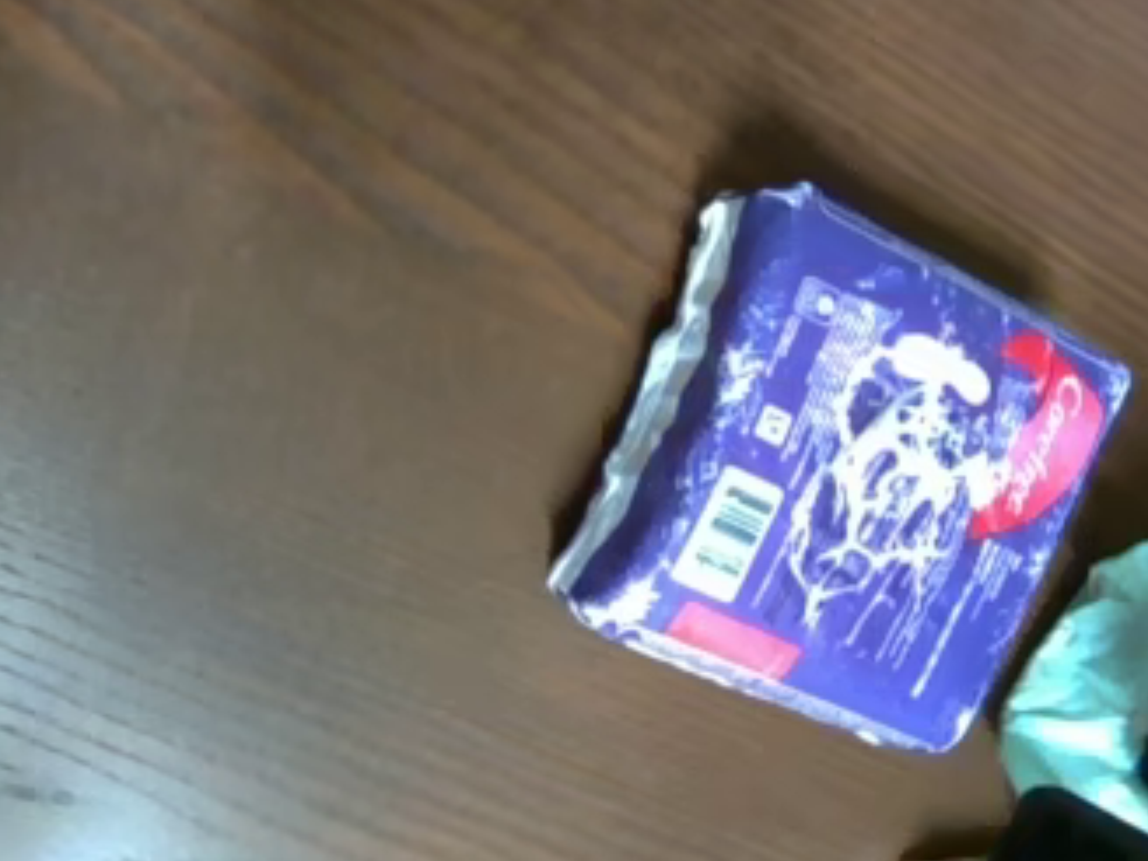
Ignore everything else; how wide is the purple foil packet (meters)? Round it. Number only.
0.12
Find the distance between the purple foil packet and the camera. Give it in meters. Round it. Number only.
0.30
